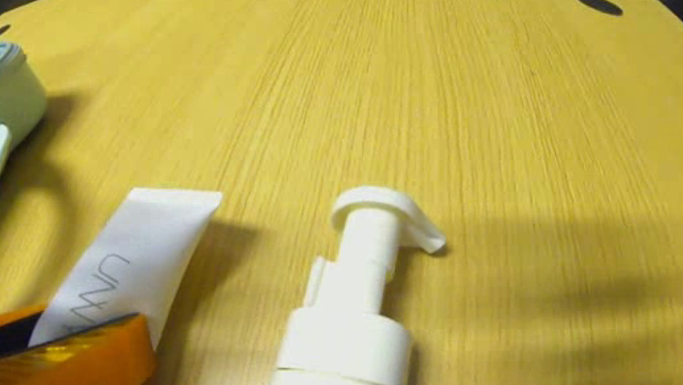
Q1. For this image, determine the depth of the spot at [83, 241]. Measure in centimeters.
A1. 19.7 centimeters or so.

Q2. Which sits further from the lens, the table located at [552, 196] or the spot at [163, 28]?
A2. The spot at [163, 28] is further.

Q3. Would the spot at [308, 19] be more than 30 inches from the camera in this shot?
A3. No.

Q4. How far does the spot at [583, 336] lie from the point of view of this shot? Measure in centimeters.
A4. 15.0 centimeters from the camera.

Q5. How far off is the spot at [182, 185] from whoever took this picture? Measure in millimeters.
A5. About 216 millimeters.

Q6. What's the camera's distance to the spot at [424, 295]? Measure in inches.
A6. The depth is 6.6 inches.

